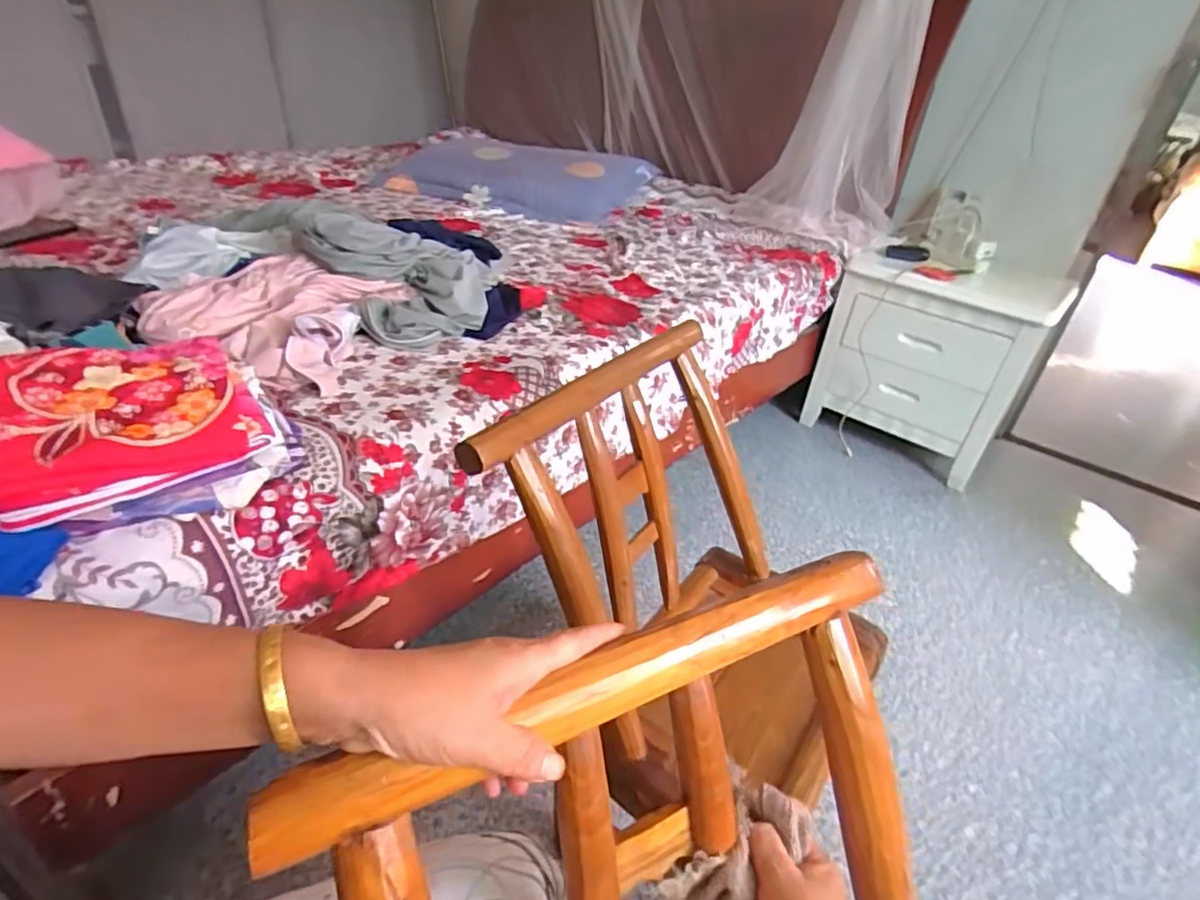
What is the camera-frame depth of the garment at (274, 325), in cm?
88.8
